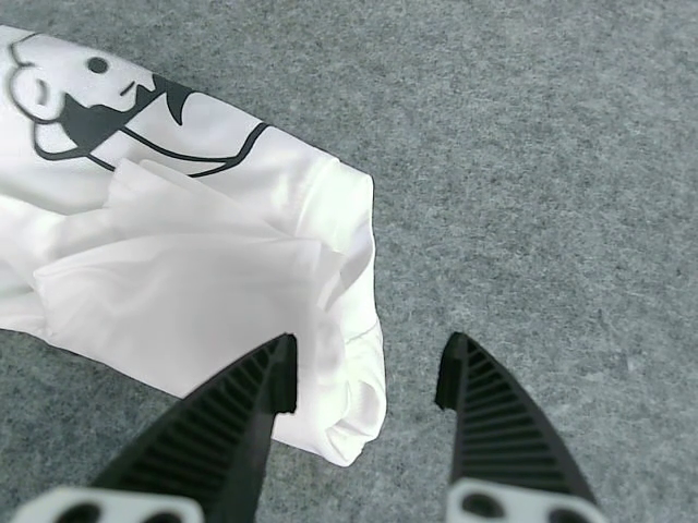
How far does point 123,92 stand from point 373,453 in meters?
0.189

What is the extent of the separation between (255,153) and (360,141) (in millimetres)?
57

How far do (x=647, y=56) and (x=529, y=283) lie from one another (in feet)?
0.480

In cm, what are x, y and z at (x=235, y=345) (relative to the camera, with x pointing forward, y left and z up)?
(16.8, 4.2, -2.9)

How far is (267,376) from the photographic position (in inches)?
4.16

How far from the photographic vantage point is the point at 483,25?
0.873 ft

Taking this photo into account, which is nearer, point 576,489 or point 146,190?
point 576,489

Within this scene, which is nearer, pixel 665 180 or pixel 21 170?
pixel 21 170

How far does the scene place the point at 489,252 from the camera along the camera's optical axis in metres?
0.226

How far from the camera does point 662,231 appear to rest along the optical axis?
9.07 inches

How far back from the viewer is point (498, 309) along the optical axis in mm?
218

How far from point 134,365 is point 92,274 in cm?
3.6

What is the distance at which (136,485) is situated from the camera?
0.077 metres

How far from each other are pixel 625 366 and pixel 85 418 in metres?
0.227

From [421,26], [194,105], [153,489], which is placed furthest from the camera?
[421,26]

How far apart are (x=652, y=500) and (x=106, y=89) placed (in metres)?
0.285

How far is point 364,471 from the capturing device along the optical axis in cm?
19.6

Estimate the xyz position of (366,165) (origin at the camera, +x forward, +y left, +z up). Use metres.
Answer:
(0.239, -0.005, 0.047)

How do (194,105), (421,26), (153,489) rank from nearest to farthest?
(153,489) → (194,105) → (421,26)

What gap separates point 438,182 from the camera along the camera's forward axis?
237 millimetres

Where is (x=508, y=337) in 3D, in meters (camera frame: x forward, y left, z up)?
(0.214, -0.066, -0.033)

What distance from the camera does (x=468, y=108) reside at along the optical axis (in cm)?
25.0
